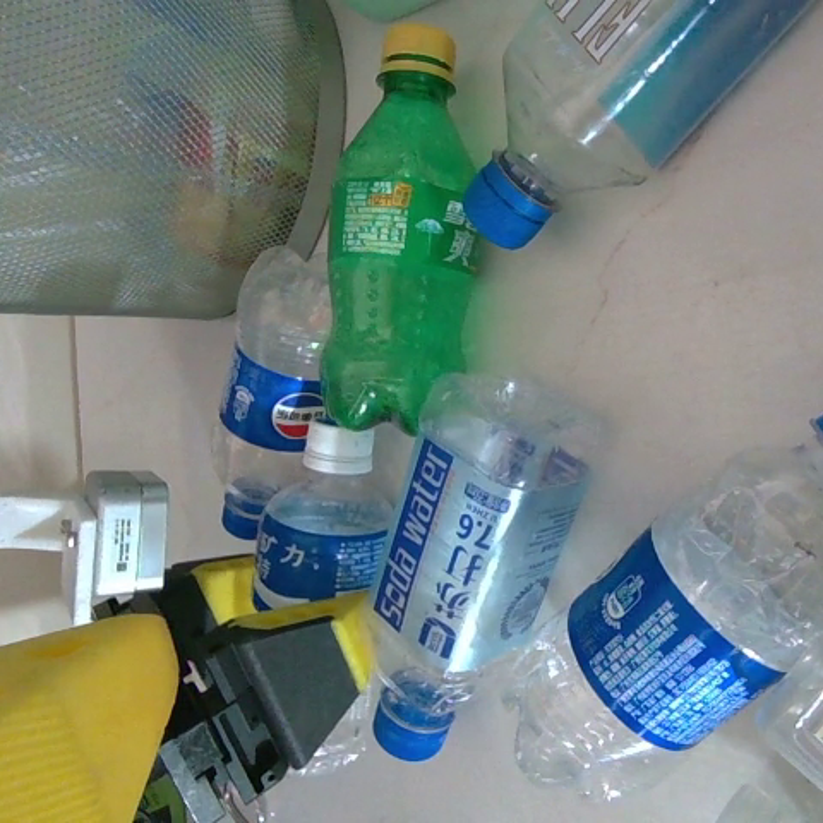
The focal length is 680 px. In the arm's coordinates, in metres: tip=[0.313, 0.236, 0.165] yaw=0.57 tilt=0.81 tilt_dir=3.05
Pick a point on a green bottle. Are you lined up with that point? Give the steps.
Green bottle: at (403, 240)
Where the gripper would land if it went straight down: (759, 542)
Gap right in the image ≈ -0.132 m
Gap up in the image ≈ 0.096 m
Image right, in the arm's axes = (cos(yaw), sin(yaw)) = (cos(0.57), sin(0.57)) = (0.842, 0.540)
Image up, in the arm's axes = (-sin(yaw), cos(yaw)) = (-0.540, 0.842)
Move = gap right · image right + gap up · image up = -0.132 · (0.842, 0.540) + 0.096 · (-0.540, 0.842) = (-0.163, 0.010) m
Goal = tip + move = (0.313, 0.236) + (-0.163, 0.010) = (0.150, 0.246) m
Distance to move = √((-0.163)² + 0.010²) = 0.163 m
Lined up (within 0.02 m)? 0.163 ≥ 0.02, so no
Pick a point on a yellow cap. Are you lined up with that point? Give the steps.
Yellow cap: at (415, 47)
Where the gripper would land if it went straight down: (759, 542)
Gap right in the image ≈ -0.134 m
Gap up in the image ≈ 0.174 m
Image right, in the arm's axes = (cos(yaw), sin(yaw)) = (cos(0.57), sin(0.57)) = (0.842, 0.540)
Image up, in the arm's axes = (-sin(yaw), cos(yaw)) = (-0.540, 0.842)
Move = gap right · image right + gap up · image up = -0.134 · (0.842, 0.540) + 0.174 · (-0.540, 0.842) = (-0.207, 0.074) m
Goal = tip + move = (0.313, 0.236) + (-0.207, 0.074) = (0.106, 0.310) m
Distance to move = √((-0.207)² + 0.074²) = 0.220 m
Lined up (within 0.02 m)? 0.220 ≥ 0.02, so no
